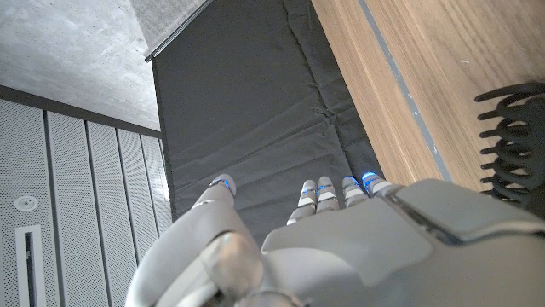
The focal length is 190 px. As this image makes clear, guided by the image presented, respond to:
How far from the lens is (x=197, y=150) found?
2.806 feet

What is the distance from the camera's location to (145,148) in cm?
169.8

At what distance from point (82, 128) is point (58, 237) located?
0.673m

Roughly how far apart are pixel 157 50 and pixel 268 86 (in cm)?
78.4

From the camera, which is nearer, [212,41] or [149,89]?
[212,41]

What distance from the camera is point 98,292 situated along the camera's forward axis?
1.077 meters

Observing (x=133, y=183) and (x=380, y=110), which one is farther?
(x=133, y=183)

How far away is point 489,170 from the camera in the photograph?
172 mm

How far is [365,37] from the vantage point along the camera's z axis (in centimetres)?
32.1

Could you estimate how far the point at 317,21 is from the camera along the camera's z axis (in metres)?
0.677

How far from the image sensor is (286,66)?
71.9cm

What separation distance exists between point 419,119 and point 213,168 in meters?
0.723

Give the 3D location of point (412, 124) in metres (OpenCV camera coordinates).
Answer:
(0.200, -0.050, 0.271)

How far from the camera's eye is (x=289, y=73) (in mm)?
713

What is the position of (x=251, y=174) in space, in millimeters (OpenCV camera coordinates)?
(-86, 41, 745)

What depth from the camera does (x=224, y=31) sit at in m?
0.873

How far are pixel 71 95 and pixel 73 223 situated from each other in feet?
2.457

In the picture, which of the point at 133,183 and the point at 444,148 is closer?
the point at 444,148

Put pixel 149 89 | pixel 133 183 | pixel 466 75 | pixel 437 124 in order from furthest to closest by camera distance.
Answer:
pixel 133 183
pixel 149 89
pixel 437 124
pixel 466 75

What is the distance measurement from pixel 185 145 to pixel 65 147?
3.020 ft

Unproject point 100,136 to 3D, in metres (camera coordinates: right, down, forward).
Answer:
(-1.271, -0.177, 1.390)

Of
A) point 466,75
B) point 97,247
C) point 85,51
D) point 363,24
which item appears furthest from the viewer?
point 97,247

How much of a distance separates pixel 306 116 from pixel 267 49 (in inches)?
12.35
